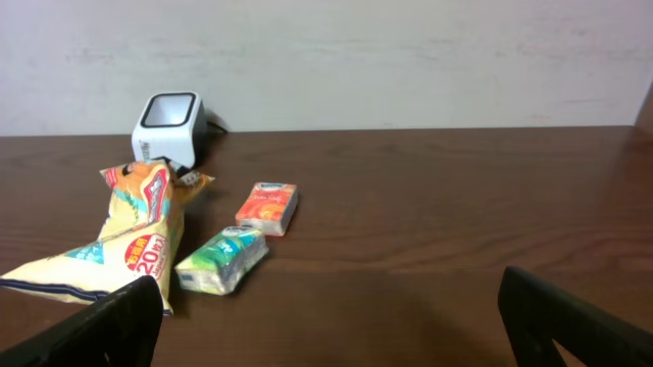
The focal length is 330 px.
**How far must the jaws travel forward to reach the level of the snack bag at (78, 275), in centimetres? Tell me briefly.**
Approximately 13.1 cm.

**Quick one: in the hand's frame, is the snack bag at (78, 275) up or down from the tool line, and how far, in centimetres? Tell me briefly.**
It's 10.3 cm down.

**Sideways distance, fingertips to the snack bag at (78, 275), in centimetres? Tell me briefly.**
About 19.4 cm left.

